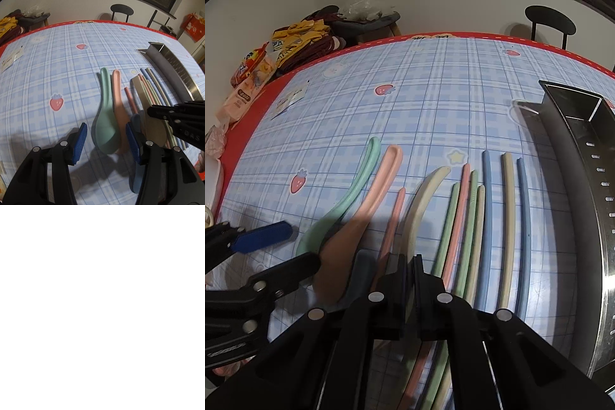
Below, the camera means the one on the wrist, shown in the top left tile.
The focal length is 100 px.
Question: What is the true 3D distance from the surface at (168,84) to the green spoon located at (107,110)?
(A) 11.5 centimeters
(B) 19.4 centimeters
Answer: B

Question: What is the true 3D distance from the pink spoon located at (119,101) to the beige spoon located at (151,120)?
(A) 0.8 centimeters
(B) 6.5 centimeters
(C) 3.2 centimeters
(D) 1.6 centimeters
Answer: B

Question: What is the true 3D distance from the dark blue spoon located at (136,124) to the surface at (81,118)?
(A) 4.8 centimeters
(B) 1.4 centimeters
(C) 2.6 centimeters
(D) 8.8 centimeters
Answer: D

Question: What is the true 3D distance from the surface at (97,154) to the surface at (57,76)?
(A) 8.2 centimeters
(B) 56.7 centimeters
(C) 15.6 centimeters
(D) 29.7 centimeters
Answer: C

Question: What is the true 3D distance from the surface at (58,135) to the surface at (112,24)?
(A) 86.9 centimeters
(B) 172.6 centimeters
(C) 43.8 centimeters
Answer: C

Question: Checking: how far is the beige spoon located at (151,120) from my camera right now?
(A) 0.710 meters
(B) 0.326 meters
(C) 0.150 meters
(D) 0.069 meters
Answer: C

